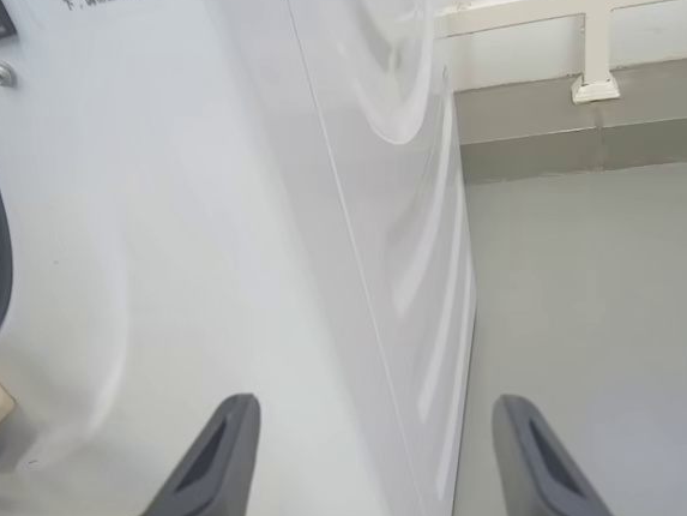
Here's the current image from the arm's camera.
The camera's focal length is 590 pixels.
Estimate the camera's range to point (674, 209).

That's 77.1 cm.

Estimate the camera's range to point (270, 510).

That's 31.7 cm.

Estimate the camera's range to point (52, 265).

That's 26.6 cm.

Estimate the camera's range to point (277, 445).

That's 27.8 cm.

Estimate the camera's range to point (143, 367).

That's 26.6 cm.

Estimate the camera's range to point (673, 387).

That's 53.8 cm.

